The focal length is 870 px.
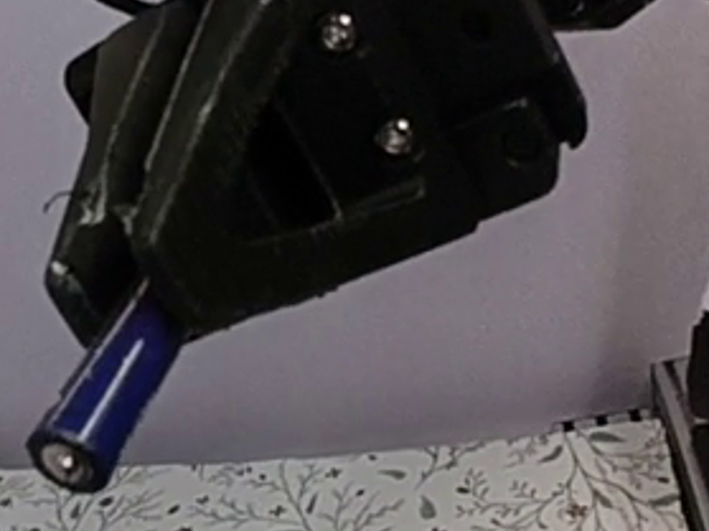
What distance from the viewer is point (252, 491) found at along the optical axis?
72.2cm

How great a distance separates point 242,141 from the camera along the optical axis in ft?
0.381

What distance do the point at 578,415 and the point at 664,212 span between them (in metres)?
0.206

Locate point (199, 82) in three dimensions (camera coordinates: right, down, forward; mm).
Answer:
(-22, -26, 119)

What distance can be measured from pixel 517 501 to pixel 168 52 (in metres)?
0.560

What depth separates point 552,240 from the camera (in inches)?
28.37

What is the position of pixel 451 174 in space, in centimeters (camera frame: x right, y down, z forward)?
(1.7, -1.6, 15.3)

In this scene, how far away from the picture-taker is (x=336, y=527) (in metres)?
0.656

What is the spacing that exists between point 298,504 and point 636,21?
47.0 centimetres

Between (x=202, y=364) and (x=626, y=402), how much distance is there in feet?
1.308

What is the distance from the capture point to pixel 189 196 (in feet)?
0.347

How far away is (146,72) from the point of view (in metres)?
0.135

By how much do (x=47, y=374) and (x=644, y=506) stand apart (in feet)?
1.916

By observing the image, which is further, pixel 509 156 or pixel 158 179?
pixel 509 156

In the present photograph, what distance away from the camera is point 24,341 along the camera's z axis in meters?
0.834

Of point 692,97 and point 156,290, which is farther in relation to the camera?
point 692,97

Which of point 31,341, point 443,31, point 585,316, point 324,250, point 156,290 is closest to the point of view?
point 156,290

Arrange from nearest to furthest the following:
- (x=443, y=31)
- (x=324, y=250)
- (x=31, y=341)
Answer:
(x=324, y=250) → (x=443, y=31) → (x=31, y=341)

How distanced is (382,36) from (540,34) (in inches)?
1.32

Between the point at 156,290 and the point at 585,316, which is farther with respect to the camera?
the point at 585,316

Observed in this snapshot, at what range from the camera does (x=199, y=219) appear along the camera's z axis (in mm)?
107

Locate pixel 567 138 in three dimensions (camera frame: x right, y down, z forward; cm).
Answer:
(4.3, -2.4, 16.7)

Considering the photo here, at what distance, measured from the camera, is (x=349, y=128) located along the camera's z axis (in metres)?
0.148
